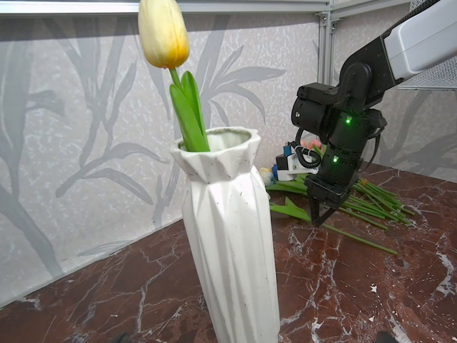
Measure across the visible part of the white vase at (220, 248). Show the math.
Actual size: about 7.4 cm
Opposite edges: (192, 254), (272, 239)
Size in pixels = sqrt((272 - 192)^2 + (254 - 239)^2) = 81 px
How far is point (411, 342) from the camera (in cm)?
28.8
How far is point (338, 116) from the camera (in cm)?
37.1
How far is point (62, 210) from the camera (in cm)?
45.4
